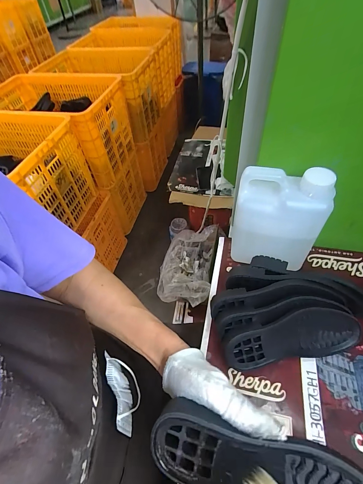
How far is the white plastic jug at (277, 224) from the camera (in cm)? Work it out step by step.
Edge pixels: (234, 208), (333, 208)
Physical size ≈ 15.5 cm
Apparent size = 333 - 234 = 99 px
Focal length ≈ 250 px
Distance from the camera = focal length * physical size / apparent size = 250 * 15.5 / 99 = 39.1 cm
